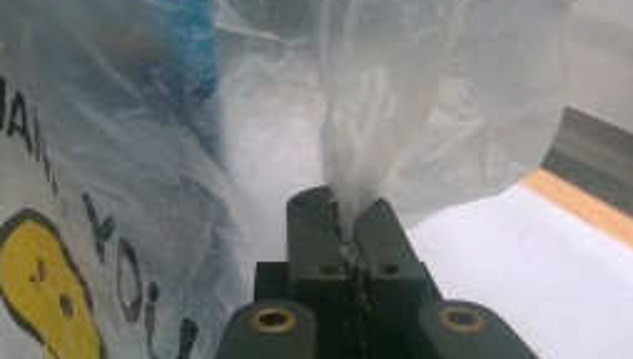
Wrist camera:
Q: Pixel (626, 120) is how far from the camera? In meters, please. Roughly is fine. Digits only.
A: 1.64
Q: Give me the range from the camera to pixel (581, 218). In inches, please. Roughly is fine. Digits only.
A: 17
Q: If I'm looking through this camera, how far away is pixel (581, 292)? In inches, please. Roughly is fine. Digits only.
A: 14
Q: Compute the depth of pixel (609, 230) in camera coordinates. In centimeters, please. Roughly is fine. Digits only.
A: 43
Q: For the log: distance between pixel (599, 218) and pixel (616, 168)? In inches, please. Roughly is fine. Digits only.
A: 52
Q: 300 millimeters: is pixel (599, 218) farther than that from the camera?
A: Yes
